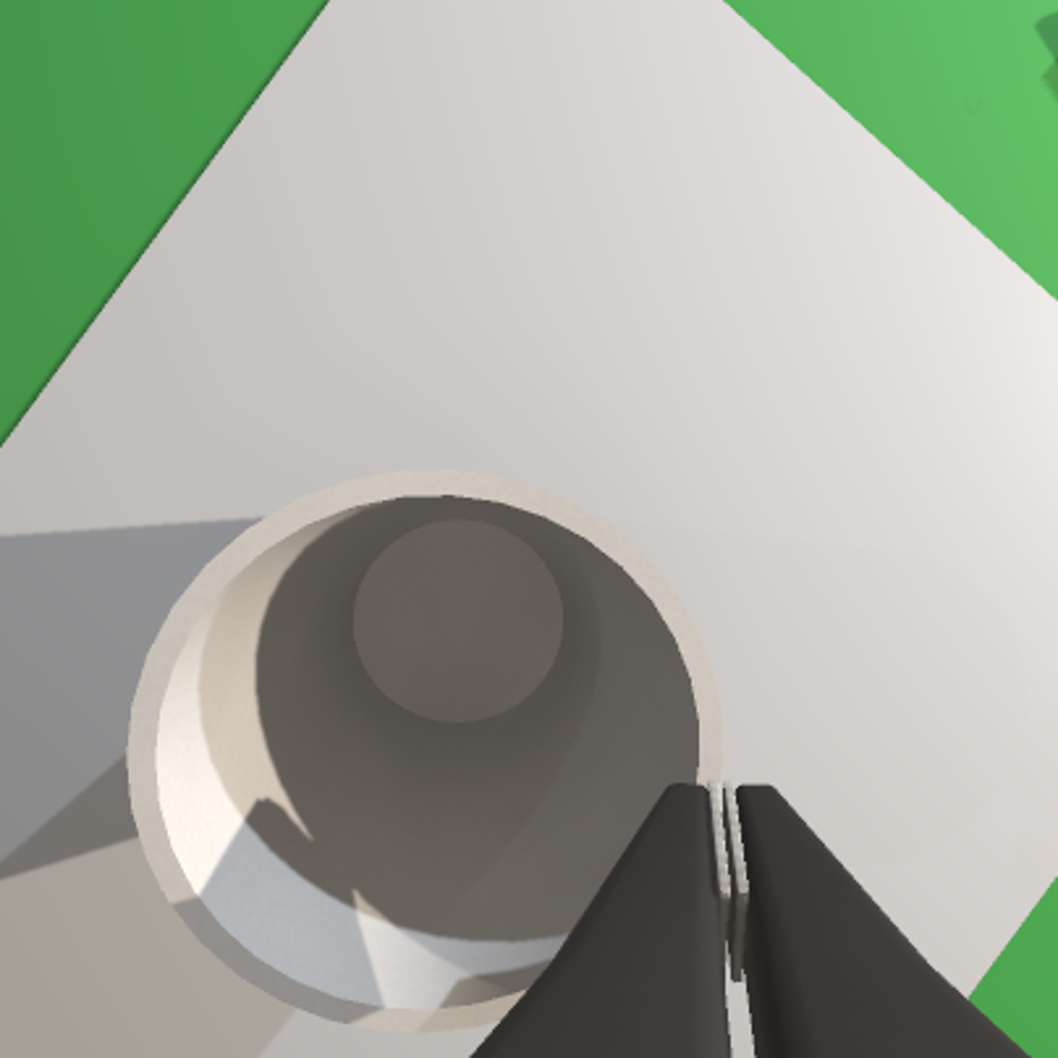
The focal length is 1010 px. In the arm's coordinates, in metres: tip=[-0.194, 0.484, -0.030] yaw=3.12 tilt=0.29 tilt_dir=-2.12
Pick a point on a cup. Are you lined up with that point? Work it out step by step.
Cup: pixel (412, 742)
Spot straight below the gripper: (710, 808)
Gap right in the image ~ -0.042 m
Gap up in the image ~ -0.013 m (measured in the arm's xy plane; from this camera angle, the point appears above the landing spot)
Image right, in the arm's axes = (cos(yaw), sin(yaw)) = (cos(3.12), sin(3.12)) = (-1.000, 0.022)
Image up, in the arm's axes = (-sin(yaw), cos(yaw)) = (-0.022, -1.000)
Move = gap right * image right + gap up * image up = -0.042 * (-1.000, 0.022) + (-0.013) * (-0.022, -1.000) = (0.042, 0.012) m
Target = tip + move = (-0.194, 0.484) + (0.042, 0.012) = (-0.152, 0.496) m
Distance to move = sqrt(0.042**2 + 0.012**2) = 0.044 m
Lined up (within 0.02 m)? 0.044 >= 0.02, so no
